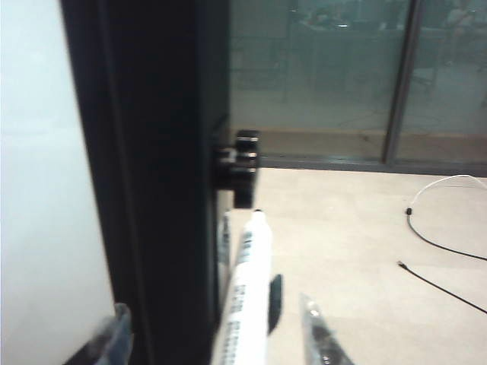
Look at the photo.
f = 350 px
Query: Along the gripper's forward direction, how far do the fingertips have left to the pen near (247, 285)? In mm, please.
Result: 18 mm.
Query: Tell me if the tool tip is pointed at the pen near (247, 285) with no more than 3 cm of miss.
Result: Yes.
